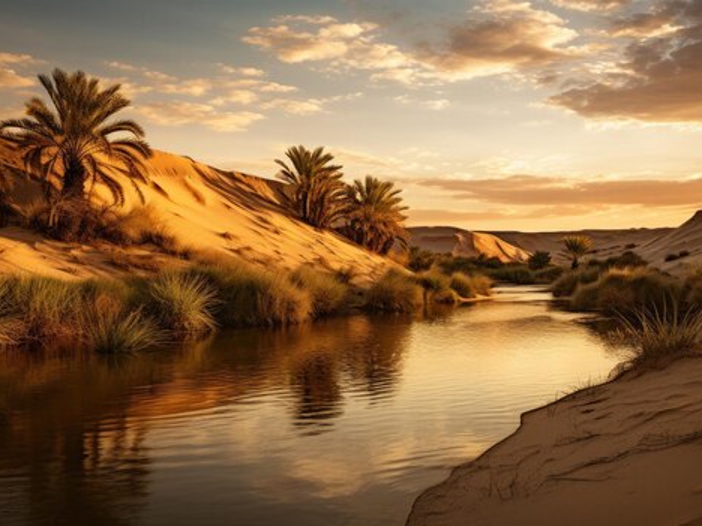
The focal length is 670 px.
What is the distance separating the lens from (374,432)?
6.82 meters

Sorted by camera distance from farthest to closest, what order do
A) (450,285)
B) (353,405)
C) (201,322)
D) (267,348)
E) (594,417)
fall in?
(450,285) > (201,322) > (267,348) > (353,405) > (594,417)

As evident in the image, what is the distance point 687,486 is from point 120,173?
1166 inches

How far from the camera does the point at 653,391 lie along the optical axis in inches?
234

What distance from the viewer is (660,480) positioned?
3.73 meters

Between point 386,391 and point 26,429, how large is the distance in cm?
434

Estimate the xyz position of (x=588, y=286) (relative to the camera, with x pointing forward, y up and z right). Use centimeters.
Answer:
(2395, -87, 863)

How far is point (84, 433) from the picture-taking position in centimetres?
690

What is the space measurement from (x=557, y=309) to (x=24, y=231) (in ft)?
59.6

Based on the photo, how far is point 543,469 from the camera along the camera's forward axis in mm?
4648

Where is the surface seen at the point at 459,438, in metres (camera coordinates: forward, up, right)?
(6.47, -1.71, 1.06)

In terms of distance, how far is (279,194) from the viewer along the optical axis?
143ft

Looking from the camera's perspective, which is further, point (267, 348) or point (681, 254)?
point (681, 254)

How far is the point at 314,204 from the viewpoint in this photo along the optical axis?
131 ft

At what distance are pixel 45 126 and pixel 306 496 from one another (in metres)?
20.6

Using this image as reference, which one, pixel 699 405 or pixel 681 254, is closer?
pixel 699 405

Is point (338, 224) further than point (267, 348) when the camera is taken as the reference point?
Yes

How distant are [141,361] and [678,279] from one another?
17233 mm

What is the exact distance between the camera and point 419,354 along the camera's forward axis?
41.5ft

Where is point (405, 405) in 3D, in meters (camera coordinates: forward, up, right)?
(8.13, -1.74, 0.67)

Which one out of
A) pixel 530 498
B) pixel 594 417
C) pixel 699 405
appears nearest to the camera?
pixel 530 498

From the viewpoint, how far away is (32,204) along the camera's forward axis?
23.7 metres

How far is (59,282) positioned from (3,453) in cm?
880
